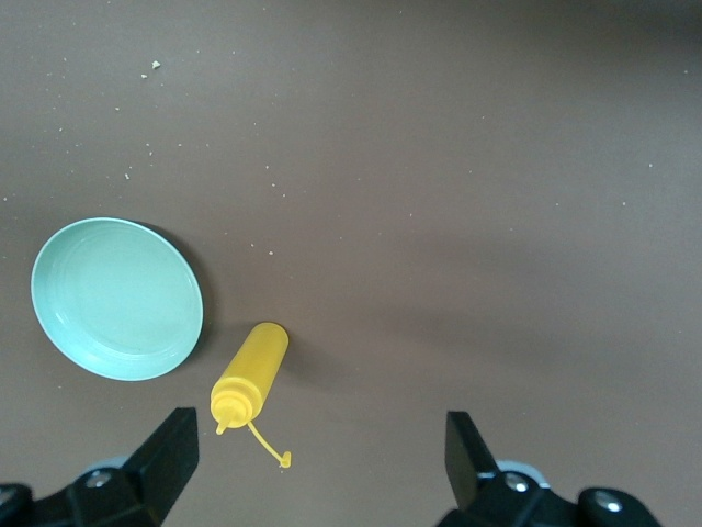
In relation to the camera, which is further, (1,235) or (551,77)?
(1,235)

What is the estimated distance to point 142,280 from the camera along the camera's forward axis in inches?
19.56

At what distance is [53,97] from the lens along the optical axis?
44.8 cm

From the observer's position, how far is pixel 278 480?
1.877 feet

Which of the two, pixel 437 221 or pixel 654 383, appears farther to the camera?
pixel 654 383

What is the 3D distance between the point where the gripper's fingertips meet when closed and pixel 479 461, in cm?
6.7

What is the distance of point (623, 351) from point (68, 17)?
712 millimetres

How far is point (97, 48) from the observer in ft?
1.42

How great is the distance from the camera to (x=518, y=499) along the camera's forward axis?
9.8 cm

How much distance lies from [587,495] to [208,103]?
46.1cm

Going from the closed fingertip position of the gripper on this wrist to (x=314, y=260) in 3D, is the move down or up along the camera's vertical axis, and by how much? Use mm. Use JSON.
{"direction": "up", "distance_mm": 65}

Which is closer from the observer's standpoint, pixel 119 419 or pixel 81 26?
pixel 81 26

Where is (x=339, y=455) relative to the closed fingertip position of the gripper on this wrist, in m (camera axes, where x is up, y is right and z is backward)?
(-0.190, -0.008, -0.393)

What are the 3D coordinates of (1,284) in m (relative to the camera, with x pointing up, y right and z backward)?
(-0.024, -0.427, -0.510)

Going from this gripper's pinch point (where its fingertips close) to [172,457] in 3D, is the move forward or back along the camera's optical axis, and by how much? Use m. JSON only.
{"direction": "back", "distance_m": 0.035}

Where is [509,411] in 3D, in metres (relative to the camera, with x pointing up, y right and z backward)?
(-0.183, 0.195, -0.529)

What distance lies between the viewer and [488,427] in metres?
0.54

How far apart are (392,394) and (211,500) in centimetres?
30.2

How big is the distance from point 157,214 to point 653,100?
21.32 inches

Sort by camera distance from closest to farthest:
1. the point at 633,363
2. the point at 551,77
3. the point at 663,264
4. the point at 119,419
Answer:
the point at 551,77, the point at 663,264, the point at 633,363, the point at 119,419

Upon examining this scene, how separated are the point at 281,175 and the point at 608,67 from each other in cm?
35.1

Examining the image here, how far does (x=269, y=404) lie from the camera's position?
0.54 metres

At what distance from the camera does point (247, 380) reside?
387mm

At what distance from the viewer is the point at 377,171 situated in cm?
45.7

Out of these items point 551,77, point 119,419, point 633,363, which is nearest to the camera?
point 551,77

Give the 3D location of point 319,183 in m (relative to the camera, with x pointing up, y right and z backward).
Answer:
(0.089, -0.037, -0.463)

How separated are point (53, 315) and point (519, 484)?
563mm
